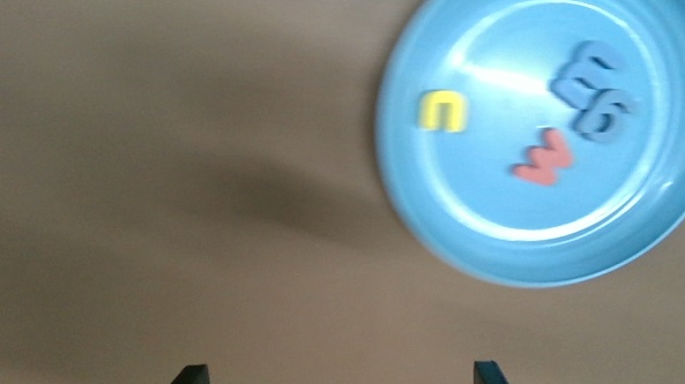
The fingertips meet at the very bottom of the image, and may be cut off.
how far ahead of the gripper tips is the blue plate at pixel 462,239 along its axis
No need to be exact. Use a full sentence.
The forward offset of the blue plate at pixel 462,239 from the gripper's fingertips along the tool axis is 5 in.
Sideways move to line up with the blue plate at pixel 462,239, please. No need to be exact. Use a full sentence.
For the fingers to line up with the blue plate at pixel 462,239, the hand should shift 3 in right.
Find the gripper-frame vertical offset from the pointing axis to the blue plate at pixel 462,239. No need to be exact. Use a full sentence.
The TCP, moving up or down in the gripper frame to center on the blue plate at pixel 462,239, needs to go 1 in up.
